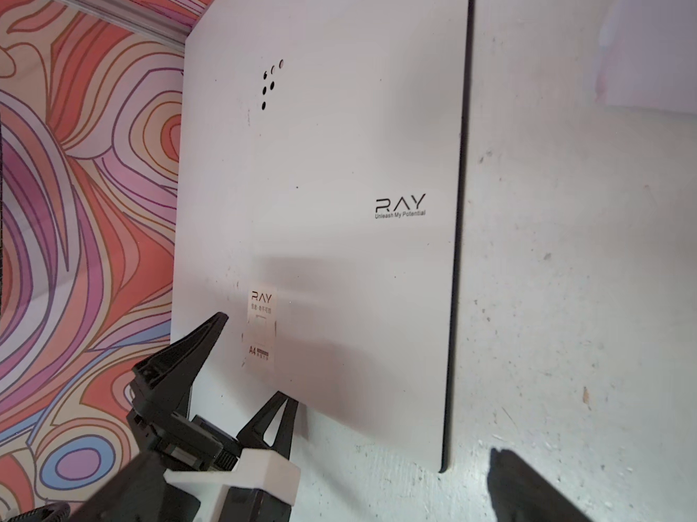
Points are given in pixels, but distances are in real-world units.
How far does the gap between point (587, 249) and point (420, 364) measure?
111 mm

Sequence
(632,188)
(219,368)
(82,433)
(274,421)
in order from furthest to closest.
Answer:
(82,433)
(219,368)
(274,421)
(632,188)

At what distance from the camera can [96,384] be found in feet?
2.132

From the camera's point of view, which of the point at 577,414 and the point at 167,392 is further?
the point at 167,392

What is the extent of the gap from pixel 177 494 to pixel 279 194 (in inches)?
10.47

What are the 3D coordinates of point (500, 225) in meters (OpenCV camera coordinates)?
(0.082, -0.018, 0.200)

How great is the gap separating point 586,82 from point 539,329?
0.111 meters

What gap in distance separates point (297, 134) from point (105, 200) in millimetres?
504

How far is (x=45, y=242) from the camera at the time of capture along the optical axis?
1.930ft

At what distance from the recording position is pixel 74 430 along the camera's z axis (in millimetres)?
629

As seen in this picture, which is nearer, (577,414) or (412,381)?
(577,414)

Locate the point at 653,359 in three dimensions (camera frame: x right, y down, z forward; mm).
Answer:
(123, 37, 153)

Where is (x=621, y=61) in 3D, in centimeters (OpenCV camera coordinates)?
(11.8, -8.1, 16.6)

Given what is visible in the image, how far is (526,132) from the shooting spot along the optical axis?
7.62 inches

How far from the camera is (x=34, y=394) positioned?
587mm

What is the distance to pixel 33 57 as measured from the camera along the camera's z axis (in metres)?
0.564

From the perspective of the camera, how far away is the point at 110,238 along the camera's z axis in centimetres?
65.3

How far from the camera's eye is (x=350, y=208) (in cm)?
29.1

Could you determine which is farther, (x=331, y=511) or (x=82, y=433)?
(x=82, y=433)

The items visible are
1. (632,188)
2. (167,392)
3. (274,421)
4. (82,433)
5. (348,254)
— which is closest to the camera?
(632,188)

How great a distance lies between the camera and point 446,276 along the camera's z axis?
22.2 cm

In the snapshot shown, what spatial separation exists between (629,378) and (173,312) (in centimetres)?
68.5

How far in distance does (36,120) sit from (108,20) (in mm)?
220
